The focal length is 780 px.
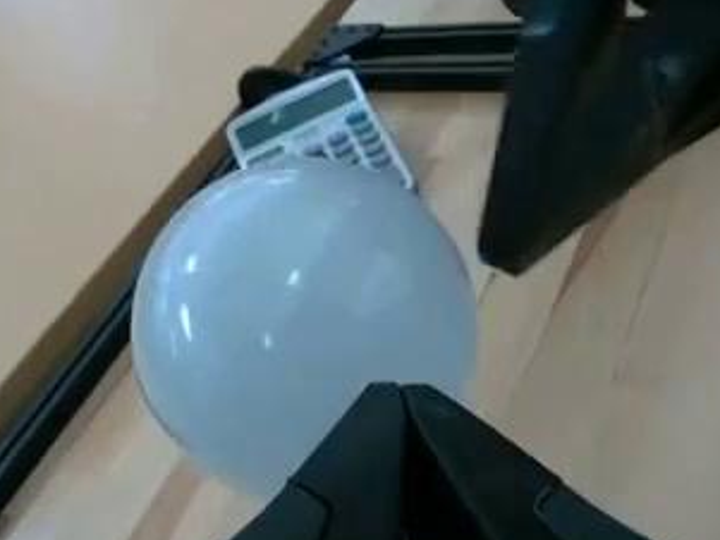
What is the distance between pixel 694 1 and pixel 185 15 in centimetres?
92.4

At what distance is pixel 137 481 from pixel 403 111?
1.249 ft

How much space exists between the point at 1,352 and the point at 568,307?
0.435 metres

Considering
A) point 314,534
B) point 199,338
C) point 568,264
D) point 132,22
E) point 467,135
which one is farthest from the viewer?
point 132,22

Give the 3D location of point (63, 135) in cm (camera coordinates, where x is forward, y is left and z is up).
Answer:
(84.5, 32.9, 14.9)

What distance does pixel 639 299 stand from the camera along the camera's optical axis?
1.515ft

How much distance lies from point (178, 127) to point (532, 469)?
742mm

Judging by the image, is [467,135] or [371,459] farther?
[467,135]

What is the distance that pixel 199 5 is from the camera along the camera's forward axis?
98.0cm

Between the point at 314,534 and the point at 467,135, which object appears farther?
the point at 467,135

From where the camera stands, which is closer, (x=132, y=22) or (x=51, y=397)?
(x=51, y=397)

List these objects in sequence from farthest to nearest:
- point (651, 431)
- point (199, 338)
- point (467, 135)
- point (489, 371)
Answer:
point (467, 135), point (489, 371), point (651, 431), point (199, 338)

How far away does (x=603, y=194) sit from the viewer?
0.469ft

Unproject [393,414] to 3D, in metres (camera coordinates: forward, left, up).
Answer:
(0.092, -0.004, -0.017)

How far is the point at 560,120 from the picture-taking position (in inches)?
5.46

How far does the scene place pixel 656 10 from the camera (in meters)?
0.137

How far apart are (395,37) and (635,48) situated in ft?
2.046

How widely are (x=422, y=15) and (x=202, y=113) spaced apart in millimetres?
242

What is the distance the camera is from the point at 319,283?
0.111m

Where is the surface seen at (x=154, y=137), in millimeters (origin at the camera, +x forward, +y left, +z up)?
(773, 208, 133)

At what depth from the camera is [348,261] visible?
0.112 m

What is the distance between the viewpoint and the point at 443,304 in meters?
0.119

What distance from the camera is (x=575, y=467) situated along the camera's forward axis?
0.400m
